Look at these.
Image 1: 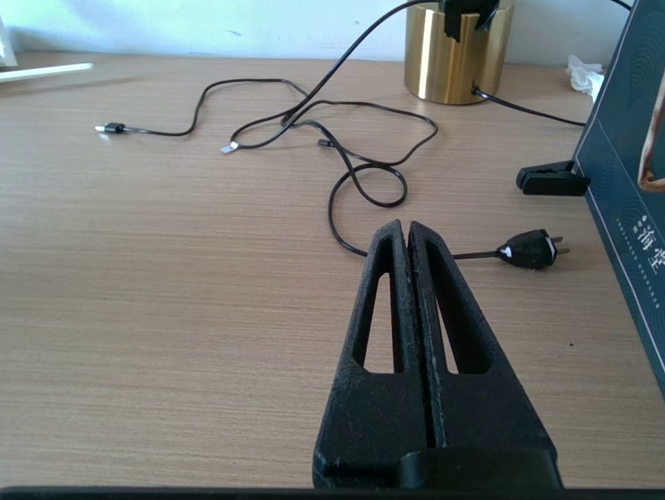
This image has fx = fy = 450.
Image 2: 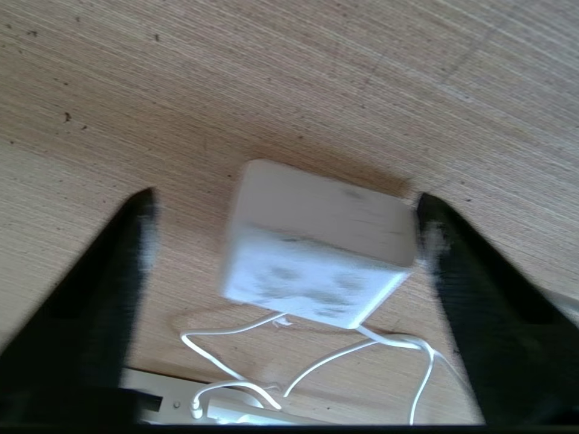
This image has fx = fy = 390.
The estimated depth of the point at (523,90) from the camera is 3.9 inches.
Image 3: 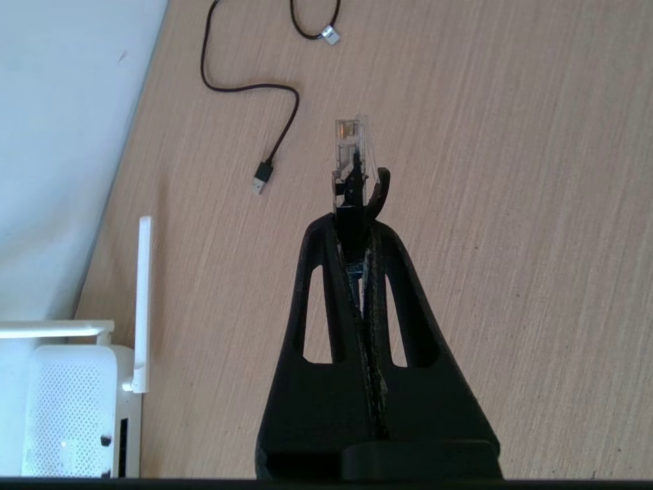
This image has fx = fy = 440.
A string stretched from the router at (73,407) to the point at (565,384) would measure 16.8 inches.
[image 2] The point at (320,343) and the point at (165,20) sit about 6.6 inches from each other.
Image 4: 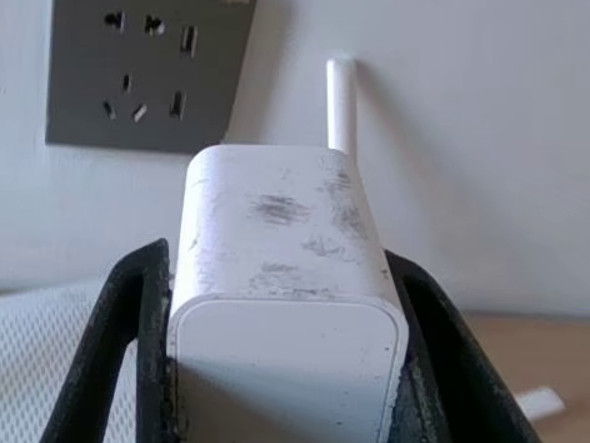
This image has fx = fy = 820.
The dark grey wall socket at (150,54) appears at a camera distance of 14.3 inches.
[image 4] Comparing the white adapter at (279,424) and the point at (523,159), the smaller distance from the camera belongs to the white adapter at (279,424).
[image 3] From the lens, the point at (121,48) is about 18.6 inches away.
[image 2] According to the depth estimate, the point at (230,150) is 4.7 inches from the camera.
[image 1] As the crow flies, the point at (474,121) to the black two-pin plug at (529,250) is 8.7 inches.
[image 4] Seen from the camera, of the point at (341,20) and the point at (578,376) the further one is the point at (578,376).
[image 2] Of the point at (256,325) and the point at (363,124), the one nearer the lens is the point at (363,124).
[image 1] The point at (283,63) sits 24.9 inches from the camera.
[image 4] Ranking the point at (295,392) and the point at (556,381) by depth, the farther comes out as the point at (556,381).
